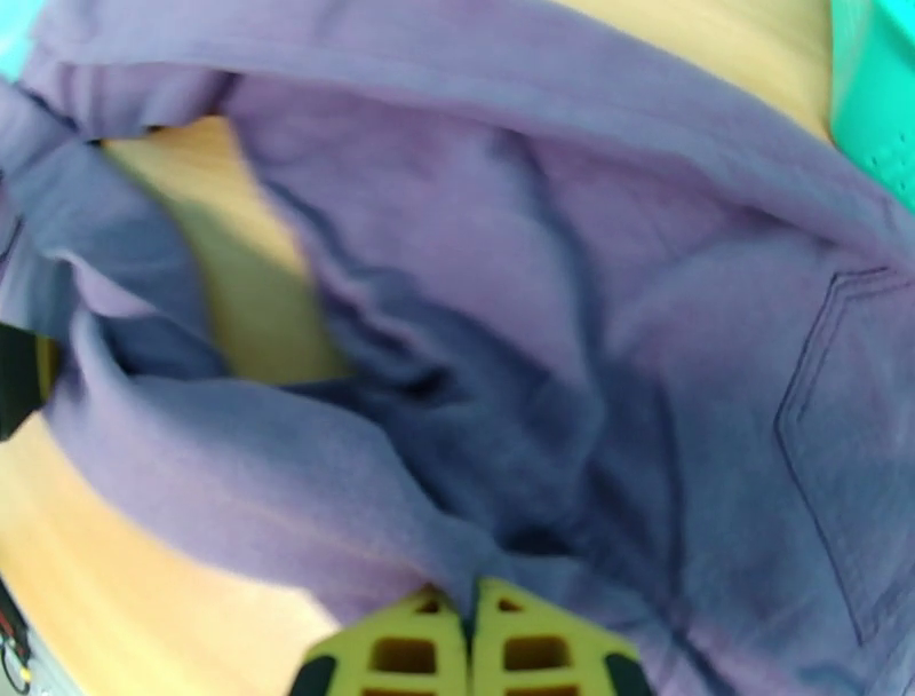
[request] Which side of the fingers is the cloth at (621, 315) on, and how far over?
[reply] I'd say 4.6 cm to the right.
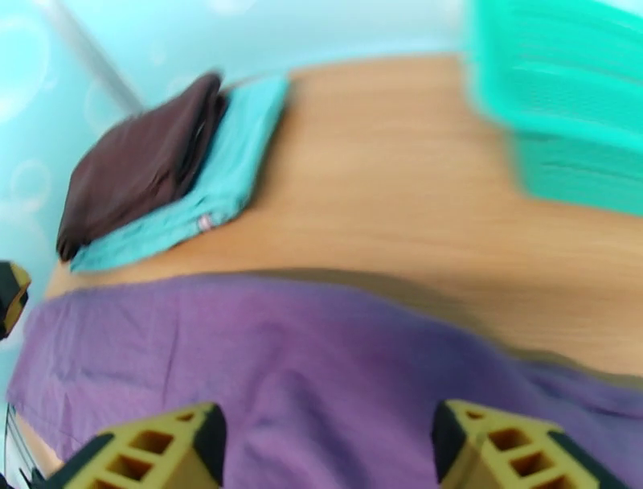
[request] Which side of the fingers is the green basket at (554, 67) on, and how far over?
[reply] I'd say 25.2 cm to the right.
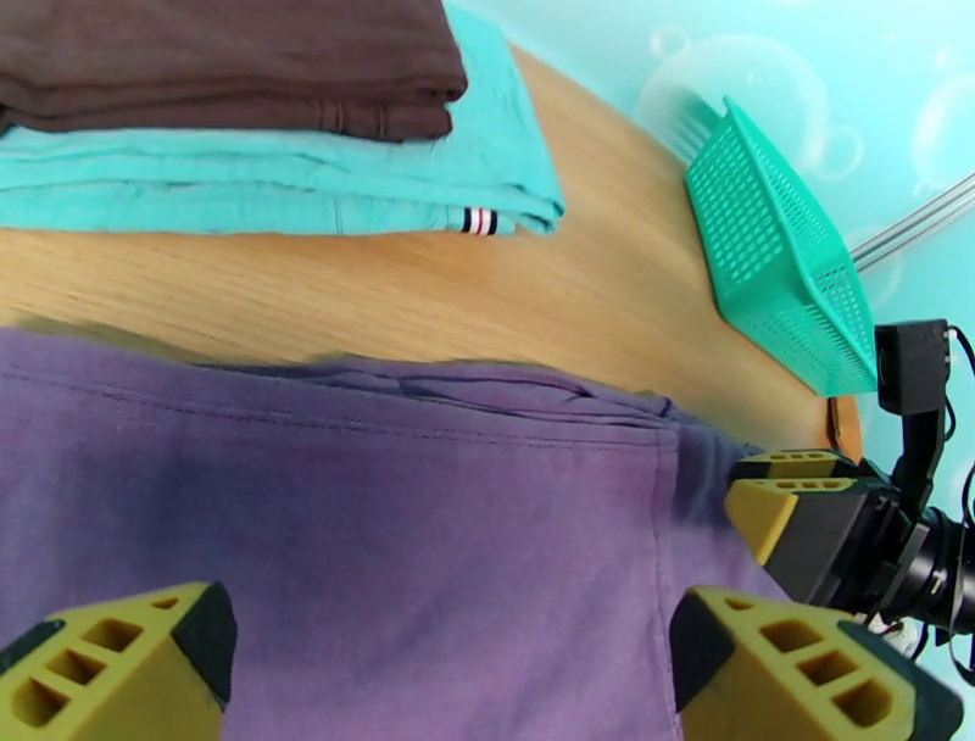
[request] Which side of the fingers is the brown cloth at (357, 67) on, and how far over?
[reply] I'd say 4.6 cm to the left.
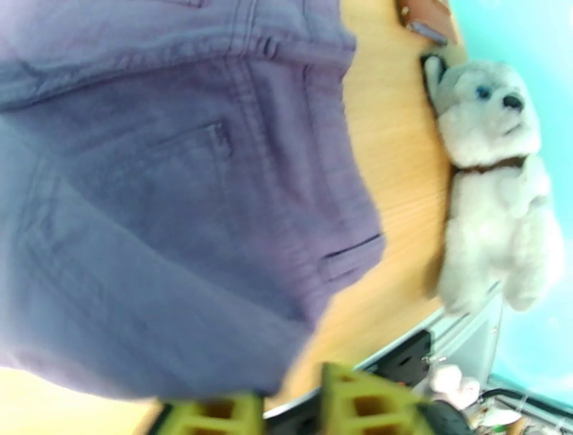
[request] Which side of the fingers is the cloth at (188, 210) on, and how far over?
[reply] I'd say 5.5 cm to the left.
